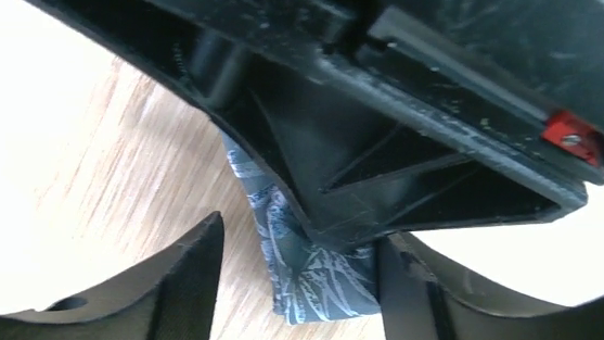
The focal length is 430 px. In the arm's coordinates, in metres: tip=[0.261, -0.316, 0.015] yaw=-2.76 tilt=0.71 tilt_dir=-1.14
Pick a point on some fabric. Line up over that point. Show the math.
Fabric: at (322, 284)
Spot straight below the gripper: (300, 219)
Offset right in the picture ~ 0.008 m
Offset up in the picture ~ -0.015 m
Picture right, in the arm's axes = (cos(yaw), sin(yaw)) = (cos(-2.76), sin(-2.76)) = (-0.928, -0.372)
Picture up, in the arm's axes = (-sin(yaw), cos(yaw)) = (0.372, -0.928)
Move = offset right * picture right + offset up * picture up = 0.008 * (-0.928, -0.372) + (-0.015) * (0.372, -0.928) = (-0.013, 0.011) m
Goal = tip + move = (0.261, -0.316) + (-0.013, 0.011) = (0.248, -0.305) m
Length of the move = sqrt((-0.013)**2 + 0.011**2) = 0.017 m
Lined up before moving (within 0.02 m)? 0.017 < 0.02, so yes
